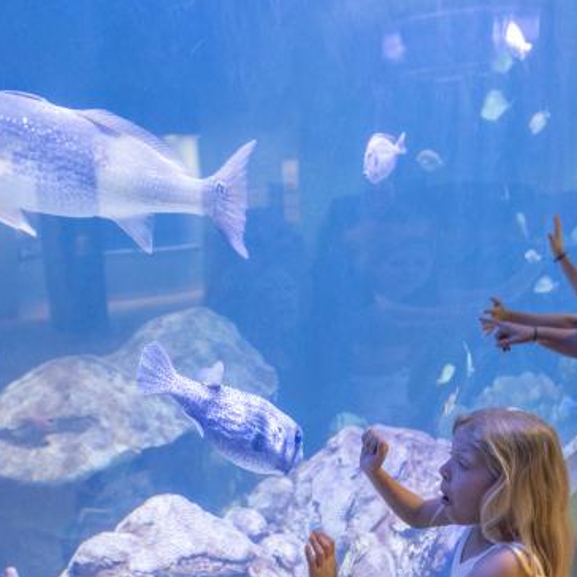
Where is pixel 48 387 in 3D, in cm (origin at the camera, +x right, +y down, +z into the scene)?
(-186, 79, 518)

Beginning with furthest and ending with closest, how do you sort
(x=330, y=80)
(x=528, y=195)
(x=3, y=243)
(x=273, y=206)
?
(x=528, y=195) > (x=330, y=80) > (x=273, y=206) > (x=3, y=243)

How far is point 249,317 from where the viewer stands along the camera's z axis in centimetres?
968

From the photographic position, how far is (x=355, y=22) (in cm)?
925

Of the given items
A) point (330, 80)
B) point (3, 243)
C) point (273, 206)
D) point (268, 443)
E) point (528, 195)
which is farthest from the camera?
point (528, 195)

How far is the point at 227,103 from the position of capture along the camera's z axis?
7147 mm

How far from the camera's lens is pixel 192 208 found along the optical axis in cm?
217

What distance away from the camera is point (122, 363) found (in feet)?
17.8

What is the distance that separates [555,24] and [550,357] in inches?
261

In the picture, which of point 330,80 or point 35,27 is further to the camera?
point 330,80

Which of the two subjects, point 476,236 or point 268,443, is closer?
point 268,443

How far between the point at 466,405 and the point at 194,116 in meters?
7.25

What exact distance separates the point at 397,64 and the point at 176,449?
5868mm

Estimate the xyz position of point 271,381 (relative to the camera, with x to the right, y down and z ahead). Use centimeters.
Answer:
(-21, 125, 859)

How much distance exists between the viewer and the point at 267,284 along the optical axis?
33.9ft

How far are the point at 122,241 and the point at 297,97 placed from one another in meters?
5.59

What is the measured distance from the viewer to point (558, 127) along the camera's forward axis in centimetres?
1194

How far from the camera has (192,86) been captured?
19.0 feet

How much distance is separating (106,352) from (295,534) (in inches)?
77.8

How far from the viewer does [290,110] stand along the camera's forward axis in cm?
875

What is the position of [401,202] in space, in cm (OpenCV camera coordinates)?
(180, -135, 1025)

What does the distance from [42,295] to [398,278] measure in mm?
7420

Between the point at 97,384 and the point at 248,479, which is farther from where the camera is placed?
the point at 248,479
